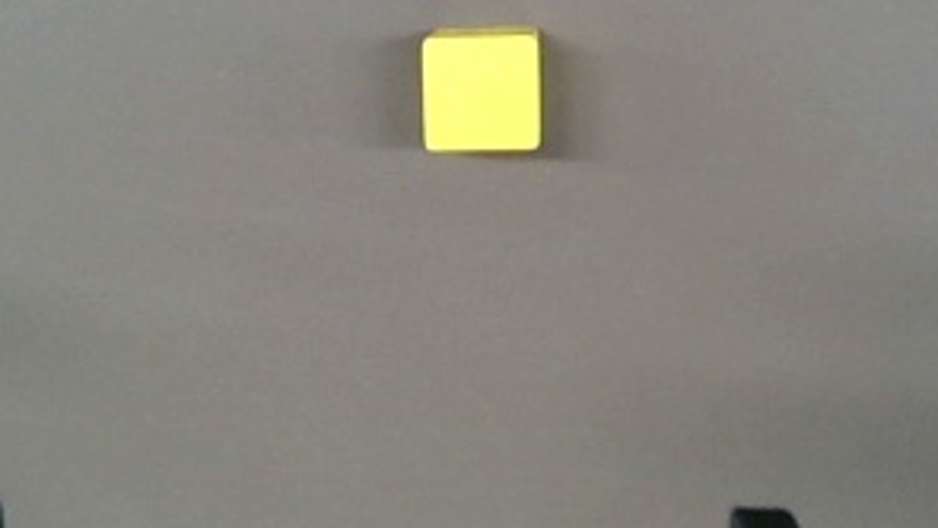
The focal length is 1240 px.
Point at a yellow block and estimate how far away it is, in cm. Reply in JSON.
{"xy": [484, 71], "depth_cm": 53.1}
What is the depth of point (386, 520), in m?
0.616
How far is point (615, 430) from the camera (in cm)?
60.0
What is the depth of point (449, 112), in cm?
53.4
